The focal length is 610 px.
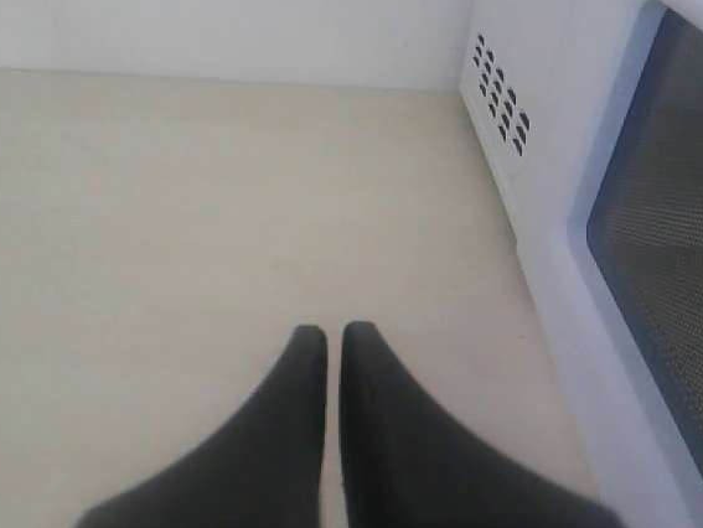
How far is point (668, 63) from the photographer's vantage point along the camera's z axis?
263mm

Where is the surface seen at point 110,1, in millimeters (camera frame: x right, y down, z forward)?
(-238, -260, 590)

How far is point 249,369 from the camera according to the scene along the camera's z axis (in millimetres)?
350

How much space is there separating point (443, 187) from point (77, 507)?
355mm

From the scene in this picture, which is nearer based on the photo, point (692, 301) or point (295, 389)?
point (295, 389)

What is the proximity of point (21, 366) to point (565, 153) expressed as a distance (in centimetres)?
32.8

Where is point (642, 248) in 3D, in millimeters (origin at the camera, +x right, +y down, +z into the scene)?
(133, -7, 285)

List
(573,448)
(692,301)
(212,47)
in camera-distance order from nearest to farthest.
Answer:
(692,301) < (573,448) < (212,47)

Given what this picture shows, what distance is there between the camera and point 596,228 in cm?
32.9

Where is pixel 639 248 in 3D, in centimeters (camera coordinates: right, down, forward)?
(13.2, -0.7, 28.7)

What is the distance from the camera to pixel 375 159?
546 mm

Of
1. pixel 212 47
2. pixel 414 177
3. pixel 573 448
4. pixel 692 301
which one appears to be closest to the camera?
pixel 692 301

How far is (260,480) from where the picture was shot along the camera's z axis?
0.064 m

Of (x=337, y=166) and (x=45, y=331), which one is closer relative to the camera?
(x=45, y=331)

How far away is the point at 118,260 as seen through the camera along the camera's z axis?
41.3 cm

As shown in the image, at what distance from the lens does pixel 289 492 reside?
0.062 m

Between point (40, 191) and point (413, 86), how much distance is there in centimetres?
38.4

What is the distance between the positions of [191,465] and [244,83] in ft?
2.069

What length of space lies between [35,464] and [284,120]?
389 millimetres

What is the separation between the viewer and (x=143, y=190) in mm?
480

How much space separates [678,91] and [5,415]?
0.351 m

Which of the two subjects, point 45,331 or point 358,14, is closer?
point 45,331

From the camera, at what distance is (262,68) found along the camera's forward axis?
639 millimetres
